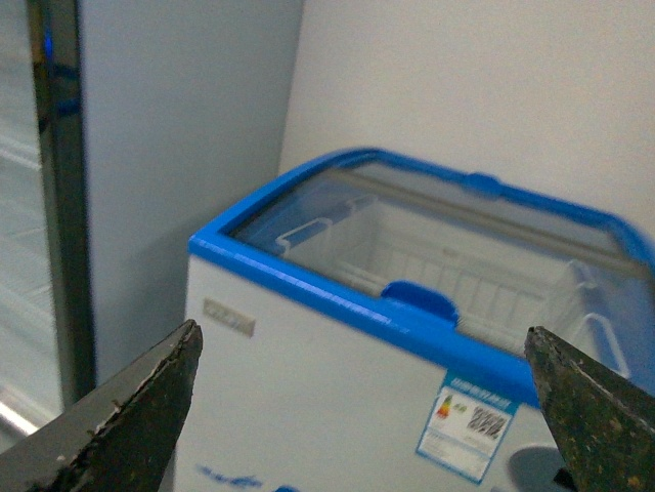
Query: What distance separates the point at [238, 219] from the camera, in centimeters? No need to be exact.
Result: 50 cm
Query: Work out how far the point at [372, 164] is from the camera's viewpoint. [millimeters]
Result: 779 mm
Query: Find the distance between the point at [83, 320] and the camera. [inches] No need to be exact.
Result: 26 in
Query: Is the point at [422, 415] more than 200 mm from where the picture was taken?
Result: yes
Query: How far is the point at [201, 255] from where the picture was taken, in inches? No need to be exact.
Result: 18 in
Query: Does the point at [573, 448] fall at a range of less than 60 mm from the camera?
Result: no
